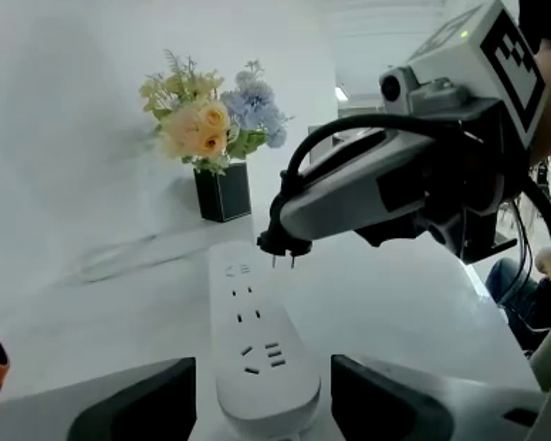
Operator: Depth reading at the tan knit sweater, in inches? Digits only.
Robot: Not in frame
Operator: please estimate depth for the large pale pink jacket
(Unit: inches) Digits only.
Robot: Can't see any large pale pink jacket
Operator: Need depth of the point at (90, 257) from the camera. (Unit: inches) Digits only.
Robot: 11.4
